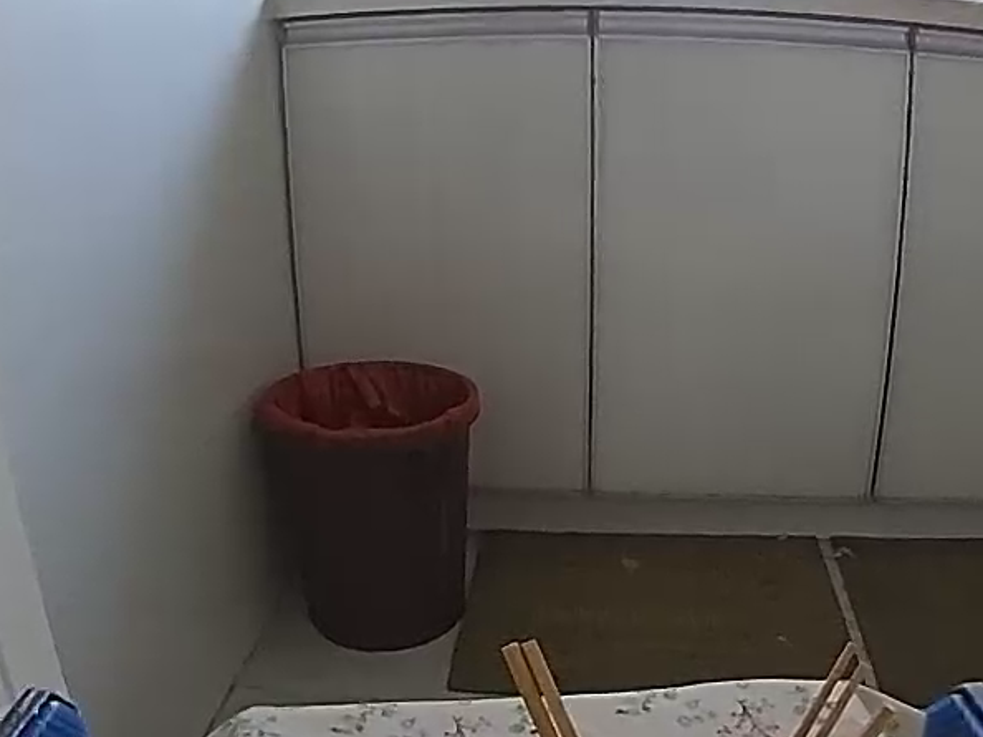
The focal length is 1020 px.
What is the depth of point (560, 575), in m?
1.378
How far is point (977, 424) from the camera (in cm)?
132.2
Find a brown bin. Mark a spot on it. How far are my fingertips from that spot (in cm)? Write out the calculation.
Where the fingertips would meet: at (511, 683), depth: about 13.1 cm
Brown bin: at (359, 443), depth: about 110.2 cm
Forward = object depth - fingertip depth = 110.2 - 13.1 = 97.1 cm
Right of the fingertips: about -16.6 cm
Down from the fingertips: about -0.7 cm
Straight-line distance = sqrt(forward^2 + right^2 + down^2) = sqrt(97.1^2 + (-16.6)^2 + (-0.7)^2) = 98.5 cm
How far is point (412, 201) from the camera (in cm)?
128.9
